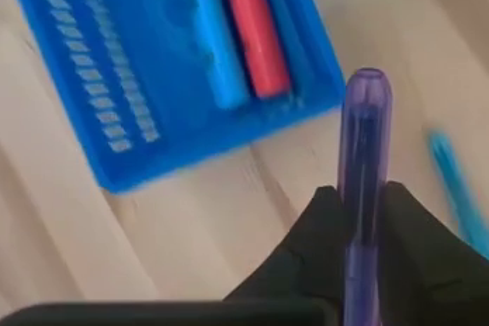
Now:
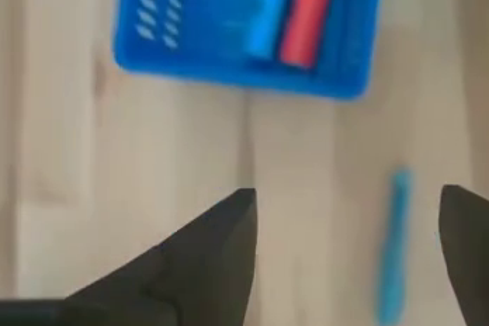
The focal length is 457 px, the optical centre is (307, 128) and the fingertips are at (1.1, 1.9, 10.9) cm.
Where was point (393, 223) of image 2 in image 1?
[452, 188]
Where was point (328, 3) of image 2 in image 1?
[271, 15]
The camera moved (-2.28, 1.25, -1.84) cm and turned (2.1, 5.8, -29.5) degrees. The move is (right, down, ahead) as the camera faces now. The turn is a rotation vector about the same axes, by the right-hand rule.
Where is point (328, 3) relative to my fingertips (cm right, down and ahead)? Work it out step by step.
Match in image 1: (271, 15)
Lens distortion: small
Without the rotation = (271, 15) rotated by (-2.1, -5.8, 29.5) degrees = (283, 17)
Disparity in x = 283 - 328 = -45 px
Pixels from centre = 283 - 307 = -24 px
Depth = (focal length * move right - pixels from centre * move ahead) / disparity = (457 * (-2.28) - (-24) * (-1.84)) / (-45) = (-1041.96 - 44.16) / (-45) = -1086.12 / (-45) = 24.1 cm
Right of the camera = (x - centre x) * depth / focal length = (328 - 307) * 24.1 / 457 = 1.1 cm
Down from the camera = (y - centre y) * depth / focal length = (3 - 128) * 24.1 / 457 = -6.6 cm
Offset = (right, down, depth) - fingertips = (1.1, -6.6, 24.1) - (1.1, 1.9, 10.9) = (0.0, -8.5, 13.2) cm
If I closed now, would that point be between the fingertips? no
